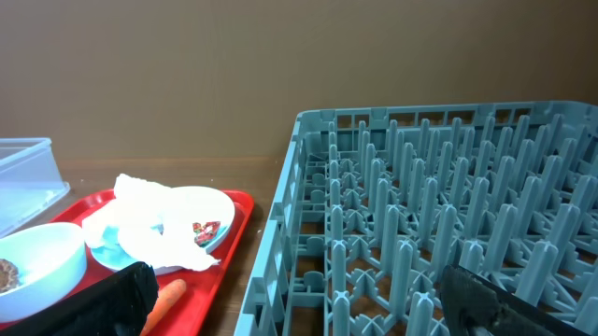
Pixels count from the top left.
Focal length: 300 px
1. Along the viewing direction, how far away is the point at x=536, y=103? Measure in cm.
About 48.8cm
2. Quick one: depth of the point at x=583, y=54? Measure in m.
About 0.484m
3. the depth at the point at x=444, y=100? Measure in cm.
About 54.1cm
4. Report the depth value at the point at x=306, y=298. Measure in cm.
About 30.4cm
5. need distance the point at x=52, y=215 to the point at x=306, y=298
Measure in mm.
About 457mm
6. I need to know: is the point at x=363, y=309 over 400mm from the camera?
No
